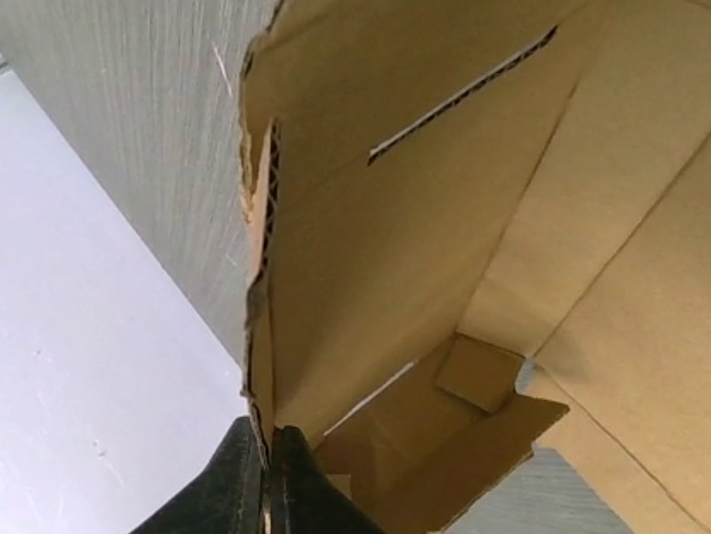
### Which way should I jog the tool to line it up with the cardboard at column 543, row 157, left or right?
right

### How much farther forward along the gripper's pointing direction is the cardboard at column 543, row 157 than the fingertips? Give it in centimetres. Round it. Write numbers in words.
four centimetres

